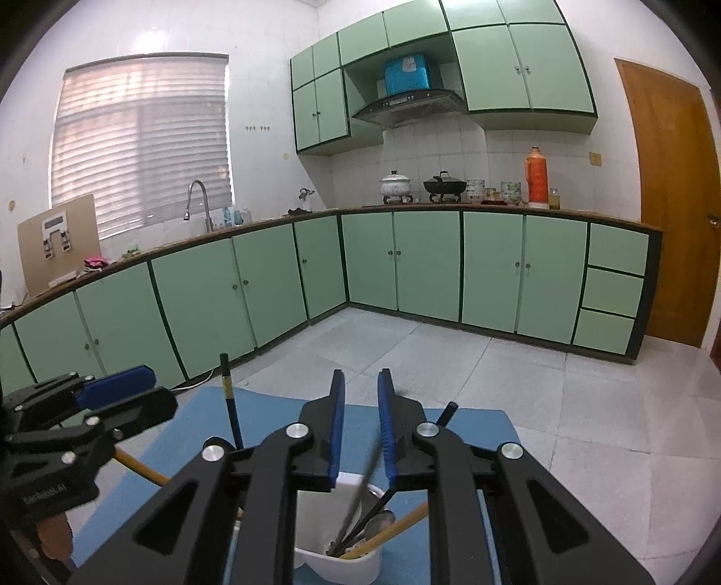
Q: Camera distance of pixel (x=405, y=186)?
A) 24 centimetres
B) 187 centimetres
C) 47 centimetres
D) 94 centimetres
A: B) 187 centimetres
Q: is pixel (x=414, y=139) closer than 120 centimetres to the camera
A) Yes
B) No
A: B) No
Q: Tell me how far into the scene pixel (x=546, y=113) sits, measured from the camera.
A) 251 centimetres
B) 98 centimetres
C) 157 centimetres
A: B) 98 centimetres
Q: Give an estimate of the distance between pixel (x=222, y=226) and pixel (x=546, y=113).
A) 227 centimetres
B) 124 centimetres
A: A) 227 centimetres
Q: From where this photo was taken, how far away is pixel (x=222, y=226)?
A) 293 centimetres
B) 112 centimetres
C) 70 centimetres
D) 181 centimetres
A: D) 181 centimetres
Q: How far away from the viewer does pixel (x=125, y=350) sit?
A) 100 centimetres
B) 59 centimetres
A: A) 100 centimetres
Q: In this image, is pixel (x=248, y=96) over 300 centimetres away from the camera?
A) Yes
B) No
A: B) No
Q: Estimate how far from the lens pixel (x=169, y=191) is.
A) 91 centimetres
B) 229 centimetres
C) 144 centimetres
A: C) 144 centimetres
